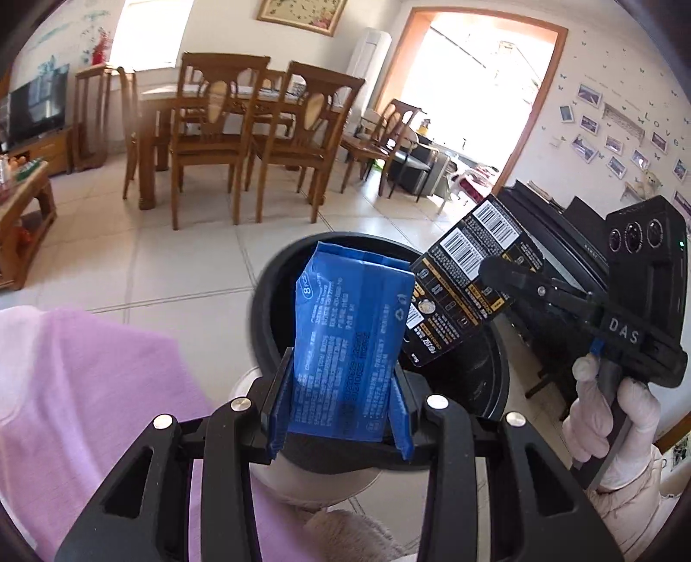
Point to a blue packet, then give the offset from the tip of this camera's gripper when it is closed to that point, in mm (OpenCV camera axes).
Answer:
(350, 337), offset (4, -18, -39)

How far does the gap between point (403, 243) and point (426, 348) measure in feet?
6.149

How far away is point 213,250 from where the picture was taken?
1284 millimetres

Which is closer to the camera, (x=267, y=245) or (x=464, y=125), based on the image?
(x=267, y=245)

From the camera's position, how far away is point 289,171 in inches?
90.58

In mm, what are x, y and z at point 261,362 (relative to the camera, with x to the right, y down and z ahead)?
(-55, 52, 180)

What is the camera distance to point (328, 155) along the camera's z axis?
4.973 feet

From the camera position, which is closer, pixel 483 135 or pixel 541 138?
pixel 541 138

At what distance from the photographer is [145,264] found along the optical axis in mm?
1068

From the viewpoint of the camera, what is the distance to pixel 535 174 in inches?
55.39

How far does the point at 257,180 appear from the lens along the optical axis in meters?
1.976

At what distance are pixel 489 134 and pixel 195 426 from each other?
4.811m

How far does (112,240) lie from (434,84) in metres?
4.103

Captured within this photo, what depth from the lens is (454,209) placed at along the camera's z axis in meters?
3.080

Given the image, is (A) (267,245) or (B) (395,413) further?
(A) (267,245)

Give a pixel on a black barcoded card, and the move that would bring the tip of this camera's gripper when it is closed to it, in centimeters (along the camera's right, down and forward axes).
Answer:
(467,285), offset (8.8, -3.7, 3.8)

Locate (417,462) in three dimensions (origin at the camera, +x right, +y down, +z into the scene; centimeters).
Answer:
(2.2, 4.9, 6.2)

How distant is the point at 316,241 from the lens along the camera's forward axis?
0.290 meters

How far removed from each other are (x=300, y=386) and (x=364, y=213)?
7.097 ft
